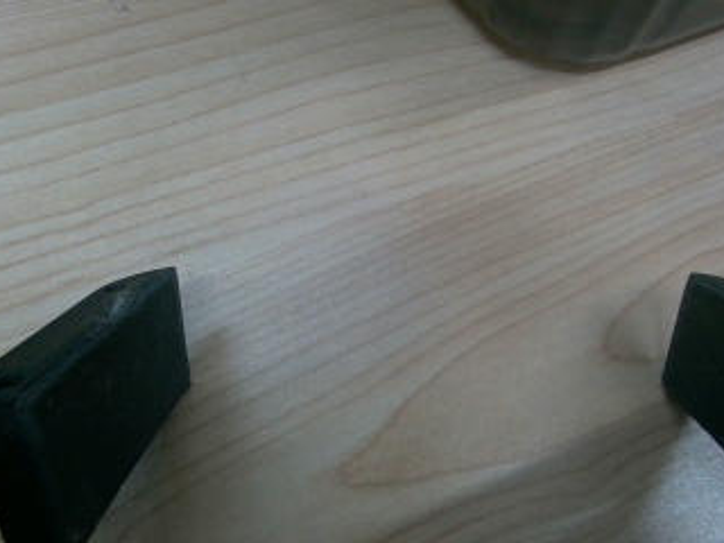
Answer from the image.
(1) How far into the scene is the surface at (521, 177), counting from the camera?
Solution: I'd estimate 0.116 m.
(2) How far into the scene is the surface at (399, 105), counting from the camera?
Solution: I'd estimate 0.127 m.
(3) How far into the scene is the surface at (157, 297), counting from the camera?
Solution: I'd estimate 0.079 m.
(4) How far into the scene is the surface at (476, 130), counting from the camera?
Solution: I'd estimate 0.123 m.
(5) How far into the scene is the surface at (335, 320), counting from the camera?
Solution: I'd estimate 0.103 m.
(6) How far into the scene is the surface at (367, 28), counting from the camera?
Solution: I'd estimate 0.139 m.
